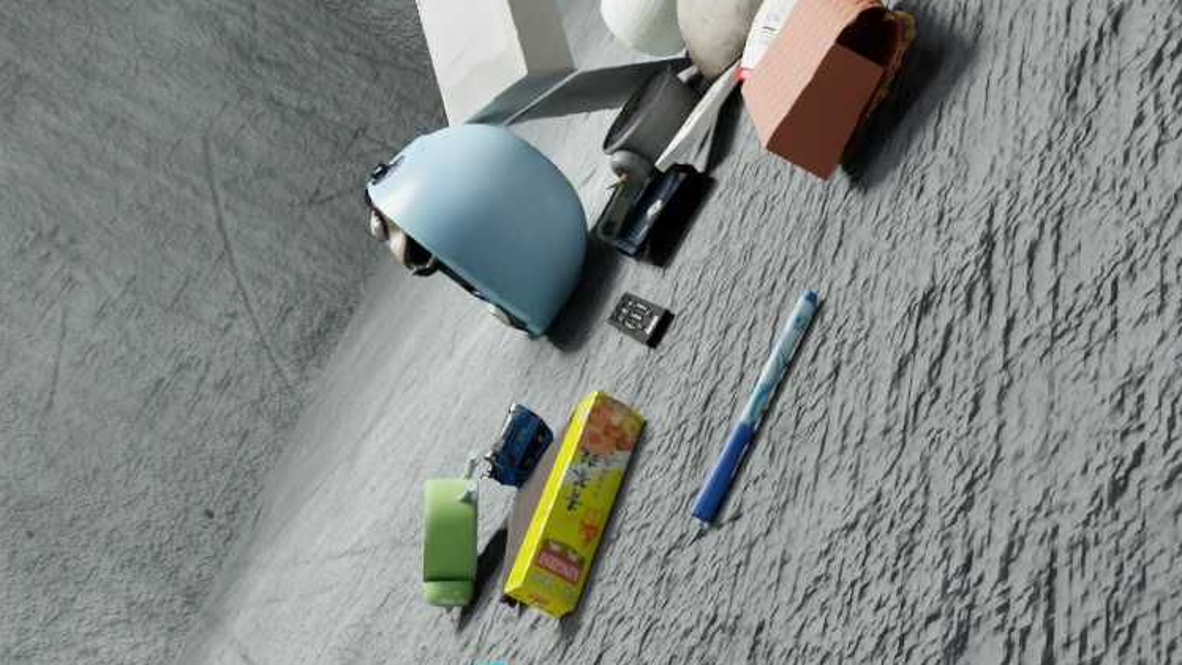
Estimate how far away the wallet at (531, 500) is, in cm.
103.2
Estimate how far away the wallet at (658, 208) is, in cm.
120.7
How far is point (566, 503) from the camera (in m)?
0.93
